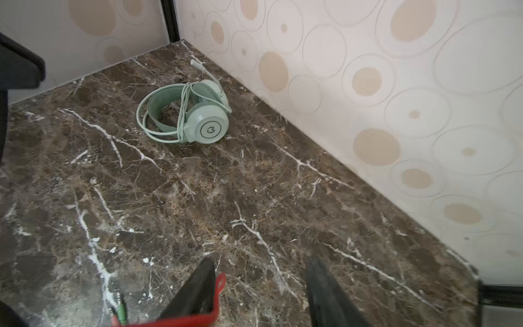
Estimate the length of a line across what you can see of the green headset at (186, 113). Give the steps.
Actual span ≈ 21.2 cm
Endpoints: (154, 139), (221, 87)
Span in the image = √((221 − 154)² + (139 − 87)²) = 85 px
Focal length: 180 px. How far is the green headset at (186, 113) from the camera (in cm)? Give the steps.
Depth = focal length × actual span ÷ span in the image = 180 × 21.2 ÷ 85 = 44.9 cm
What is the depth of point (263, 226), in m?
0.412
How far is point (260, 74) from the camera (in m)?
0.562
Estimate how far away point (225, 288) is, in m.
0.344
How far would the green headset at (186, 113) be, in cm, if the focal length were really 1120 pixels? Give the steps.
Depth = focal length × actual span ÷ span in the image = 1120 × 21.2 ÷ 85 = 279.3 cm
